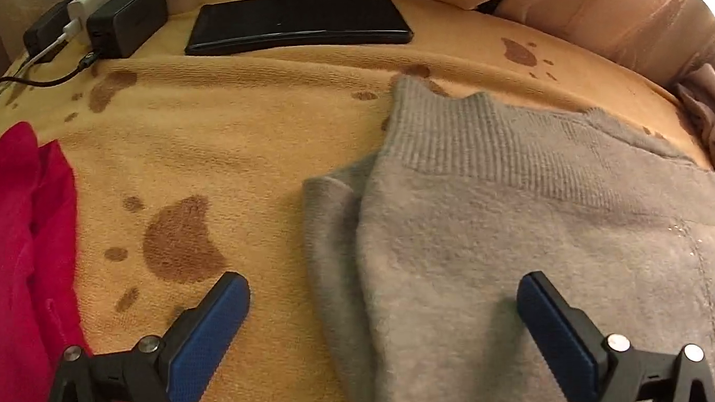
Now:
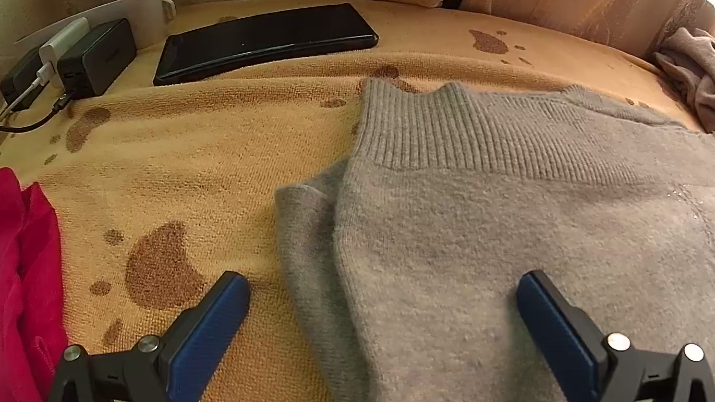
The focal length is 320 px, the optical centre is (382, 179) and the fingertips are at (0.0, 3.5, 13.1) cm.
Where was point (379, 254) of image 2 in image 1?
[398, 252]
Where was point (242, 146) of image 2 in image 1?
[272, 128]
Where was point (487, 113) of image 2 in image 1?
[512, 127]
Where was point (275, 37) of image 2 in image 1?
[311, 20]
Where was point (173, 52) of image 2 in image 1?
[206, 22]
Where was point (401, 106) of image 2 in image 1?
[431, 108]
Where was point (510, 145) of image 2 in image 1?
[530, 161]
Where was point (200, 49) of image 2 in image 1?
[234, 23]
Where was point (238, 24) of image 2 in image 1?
[274, 2]
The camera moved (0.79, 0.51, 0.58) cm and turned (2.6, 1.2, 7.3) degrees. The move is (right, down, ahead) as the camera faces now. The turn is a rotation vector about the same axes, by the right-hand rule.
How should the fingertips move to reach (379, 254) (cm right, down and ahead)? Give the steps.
Same point in image 1: (398, 252)
Lens distortion: small
With the camera's turn undone = (398, 252) rotated by (-2.6, -1.2, -7.3) degrees = (402, 265)
Shift in x = 402 − 379 = 23 px
Pixels from centre = 402 − 382 = 20 px
Depth = (focal length × move right − pixels from centre × move ahead) / shift = (320 × 0.79 − 20 × 0.58) / 23 = (252.8 − 11.6) / 23 = 241.2 / 23 = 10.5 cm
Right of the camera = (x − centre x) × depth / focal length = (379 − 382) × 10.5 / 320 = -0.1 cm
Down from the camera = (y − centre y) × depth / focal length = (254 − 179) × 10.5 / 320 = 2.5 cm
From the fingertips = (right, down, depth) − fingertips = (-0.1, 2.5, 10.5) − (0.0, 3.5, 13.1) = (-0.1, -1.0, -2.6) cm
Would the fingertips close on that exact spot? maybe
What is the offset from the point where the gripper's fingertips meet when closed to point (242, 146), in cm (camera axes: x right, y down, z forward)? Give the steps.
Same point in image 1: (272, 128)
Lens distortion: too large to triangulate
Depth ≈ 14.9 cm
Right of the camera ≈ -7.0 cm
Down from the camera ≈ -1.7 cm
From the fingertips = (right, down, depth) − fingertips = (-7.0, -1.7, 14.9) − (0.0, 3.5, 13.1) = (-7.0, -5.2, 1.8) cm
Would the fingertips close on that exact spot? no
